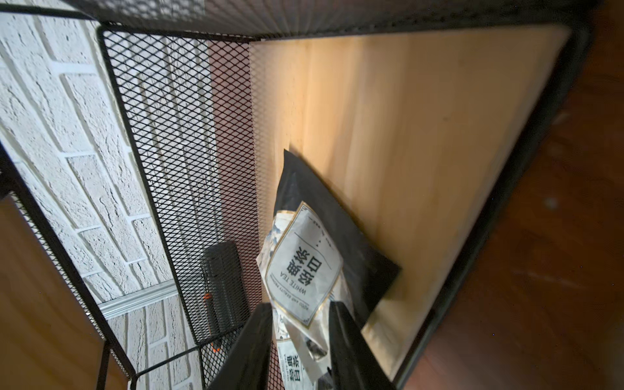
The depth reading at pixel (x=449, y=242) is 7.2 centimetres.
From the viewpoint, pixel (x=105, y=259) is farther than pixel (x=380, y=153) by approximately 44.1 centimetres.
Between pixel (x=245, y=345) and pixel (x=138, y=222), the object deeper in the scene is pixel (x=138, y=222).
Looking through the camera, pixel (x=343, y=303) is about 9.4 centimetres away.
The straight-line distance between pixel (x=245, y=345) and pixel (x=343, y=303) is 4.3 centimetres.
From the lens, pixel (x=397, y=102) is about 7.6 centimetres away.
